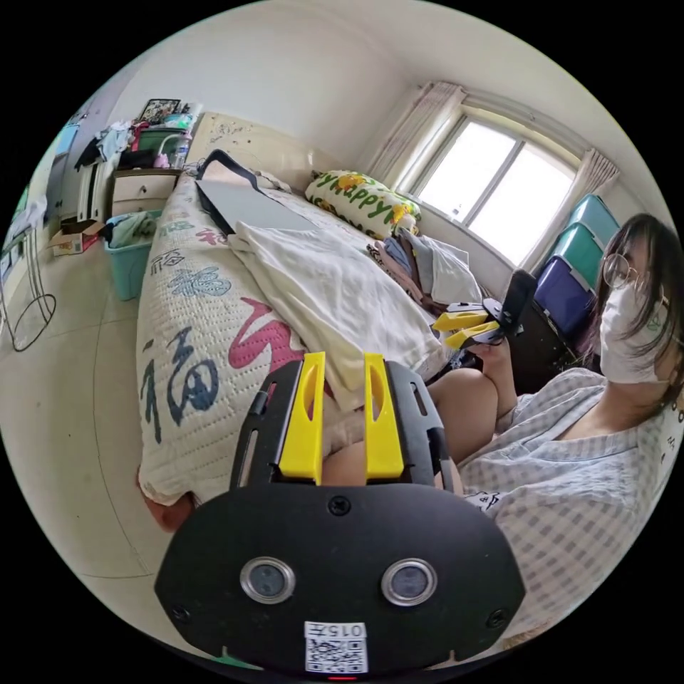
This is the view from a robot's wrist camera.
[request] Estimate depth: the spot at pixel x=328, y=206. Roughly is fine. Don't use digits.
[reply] One thousand six hundred sixty-two millimetres.
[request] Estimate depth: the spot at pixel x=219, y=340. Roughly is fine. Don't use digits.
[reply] One hundred eighty-six millimetres.
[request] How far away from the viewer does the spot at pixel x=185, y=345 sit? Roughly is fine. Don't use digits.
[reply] One hundred sixty-two millimetres.
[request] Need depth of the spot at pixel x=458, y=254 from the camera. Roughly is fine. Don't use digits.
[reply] Eight hundred fifty-four millimetres.
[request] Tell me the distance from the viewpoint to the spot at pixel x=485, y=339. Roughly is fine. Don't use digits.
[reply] Two hundred forty-four millimetres.
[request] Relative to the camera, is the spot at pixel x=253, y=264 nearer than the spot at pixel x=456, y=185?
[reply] Yes.
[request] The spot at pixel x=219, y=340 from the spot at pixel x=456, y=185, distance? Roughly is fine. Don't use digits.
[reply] Two thousand seven hundred twenty-eight millimetres.
